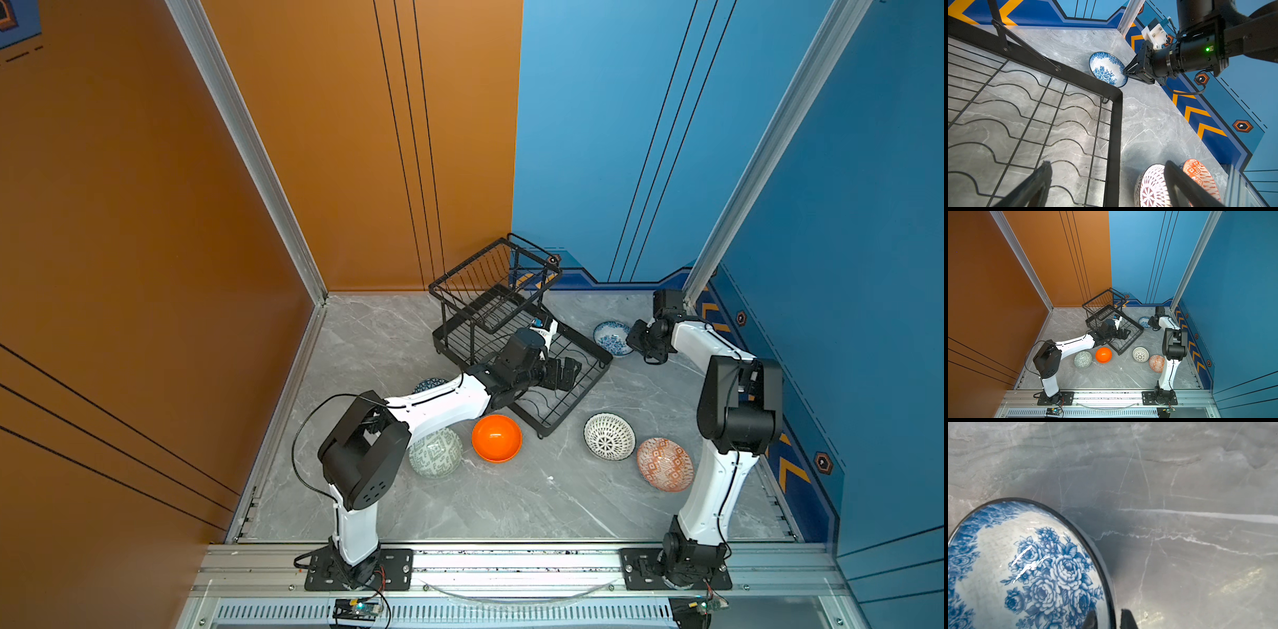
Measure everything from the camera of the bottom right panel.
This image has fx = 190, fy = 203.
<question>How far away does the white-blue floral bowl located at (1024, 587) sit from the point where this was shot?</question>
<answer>approx. 5.9 inches</answer>
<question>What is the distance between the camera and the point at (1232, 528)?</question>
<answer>approx. 5.0 inches</answer>
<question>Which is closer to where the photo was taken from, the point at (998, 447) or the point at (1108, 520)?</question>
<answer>the point at (1108, 520)</answer>
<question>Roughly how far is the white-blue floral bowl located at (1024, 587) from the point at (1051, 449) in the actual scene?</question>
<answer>approx. 4.1 inches</answer>
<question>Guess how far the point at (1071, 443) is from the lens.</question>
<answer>approx. 6.0 inches</answer>
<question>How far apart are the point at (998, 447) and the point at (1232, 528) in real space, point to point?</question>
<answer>approx. 7.8 inches</answer>
